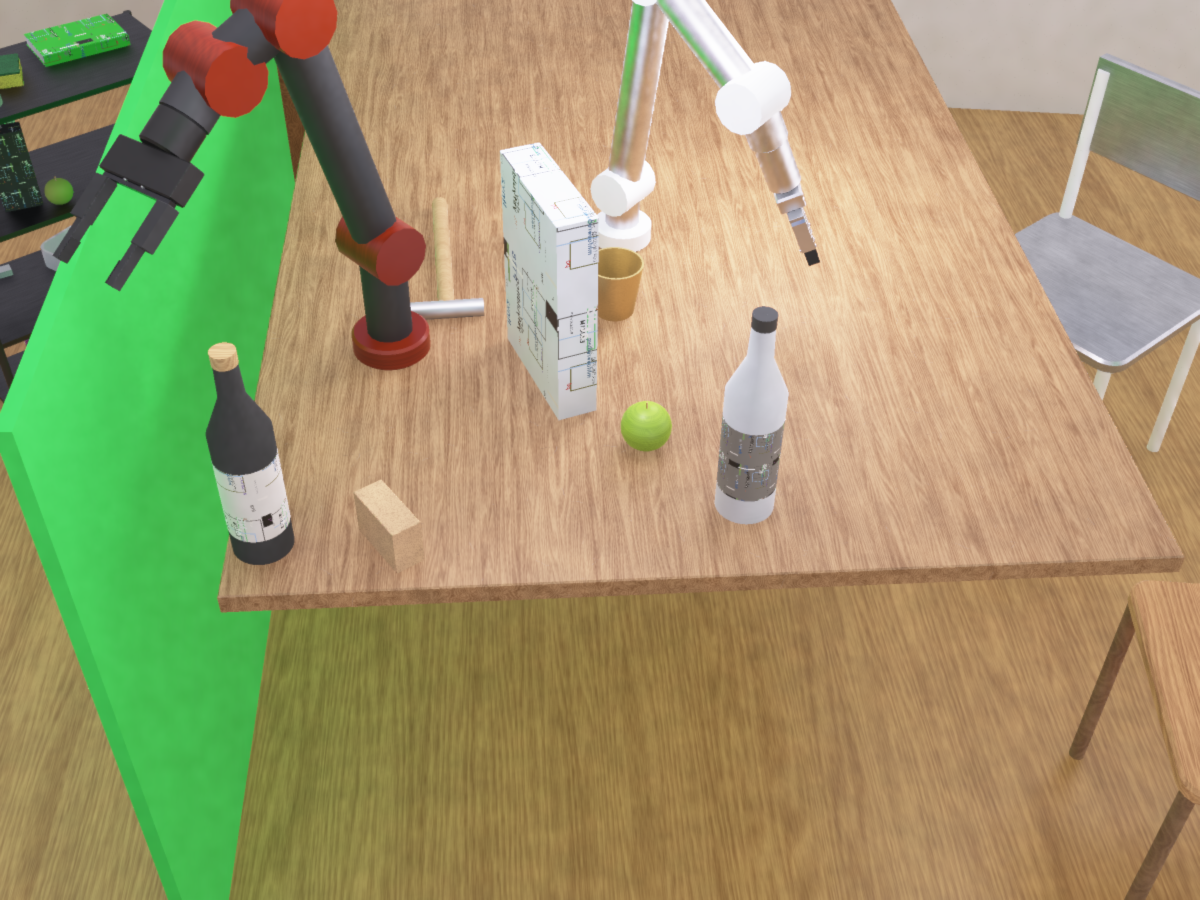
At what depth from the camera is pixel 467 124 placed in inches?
98.69

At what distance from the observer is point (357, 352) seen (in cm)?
197.3

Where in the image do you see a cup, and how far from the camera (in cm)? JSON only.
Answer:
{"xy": [618, 282], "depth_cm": 200.4}

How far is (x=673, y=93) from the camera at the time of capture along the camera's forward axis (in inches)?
102.52

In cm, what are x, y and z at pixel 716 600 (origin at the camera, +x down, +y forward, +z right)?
(31.7, 290.4, 24.5)

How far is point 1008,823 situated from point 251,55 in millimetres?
1855

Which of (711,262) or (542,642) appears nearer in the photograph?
(711,262)

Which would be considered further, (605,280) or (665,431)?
(605,280)

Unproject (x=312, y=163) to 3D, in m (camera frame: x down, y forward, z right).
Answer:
(-0.498, 2.398, -0.500)

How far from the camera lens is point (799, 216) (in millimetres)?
1904

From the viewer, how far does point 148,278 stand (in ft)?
6.571

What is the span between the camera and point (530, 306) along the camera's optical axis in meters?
1.877

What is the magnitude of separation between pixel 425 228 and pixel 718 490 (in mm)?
783

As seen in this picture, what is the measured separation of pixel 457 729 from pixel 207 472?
27.89 inches

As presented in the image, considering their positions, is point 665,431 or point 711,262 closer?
point 665,431

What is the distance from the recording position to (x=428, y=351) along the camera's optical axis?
1998 mm

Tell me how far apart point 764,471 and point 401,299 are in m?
0.584

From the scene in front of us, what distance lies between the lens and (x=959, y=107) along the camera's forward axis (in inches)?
178.23
